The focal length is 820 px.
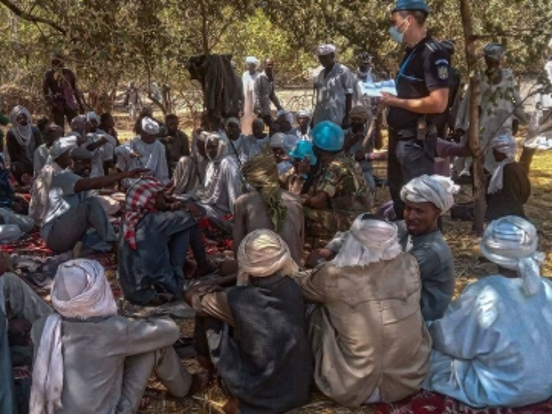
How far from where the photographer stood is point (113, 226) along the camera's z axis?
688cm

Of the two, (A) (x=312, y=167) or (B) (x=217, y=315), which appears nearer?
(B) (x=217, y=315)

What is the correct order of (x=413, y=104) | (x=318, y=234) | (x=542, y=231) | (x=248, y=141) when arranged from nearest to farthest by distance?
(x=413, y=104) < (x=318, y=234) < (x=542, y=231) < (x=248, y=141)

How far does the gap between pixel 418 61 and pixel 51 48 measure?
248cm

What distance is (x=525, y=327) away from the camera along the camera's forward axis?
3634 mm

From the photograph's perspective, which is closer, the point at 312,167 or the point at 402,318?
the point at 402,318

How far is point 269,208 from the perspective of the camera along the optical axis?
16.9 ft

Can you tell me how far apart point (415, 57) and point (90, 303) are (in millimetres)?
2833

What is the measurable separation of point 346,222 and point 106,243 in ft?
6.20

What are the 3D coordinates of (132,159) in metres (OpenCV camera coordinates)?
(-1.51, -0.50, 8.52)

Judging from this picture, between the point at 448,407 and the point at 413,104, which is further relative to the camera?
the point at 413,104

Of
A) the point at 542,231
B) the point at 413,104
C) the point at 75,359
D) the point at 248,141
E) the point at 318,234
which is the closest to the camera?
the point at 75,359

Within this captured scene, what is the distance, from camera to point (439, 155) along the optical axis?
6704mm

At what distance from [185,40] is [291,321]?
15.6 feet

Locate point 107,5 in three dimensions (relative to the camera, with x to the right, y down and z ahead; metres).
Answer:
(-1.40, -1.69, 6.73)

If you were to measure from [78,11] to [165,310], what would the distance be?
111 inches

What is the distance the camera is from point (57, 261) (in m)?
5.98

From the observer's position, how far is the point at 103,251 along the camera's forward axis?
6.43 m

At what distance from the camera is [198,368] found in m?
4.29

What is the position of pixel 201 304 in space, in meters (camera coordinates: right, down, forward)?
(-0.36, 0.47, 3.90)

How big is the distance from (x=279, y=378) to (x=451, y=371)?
81cm

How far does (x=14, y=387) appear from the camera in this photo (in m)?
3.50

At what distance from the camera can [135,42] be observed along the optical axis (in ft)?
22.9
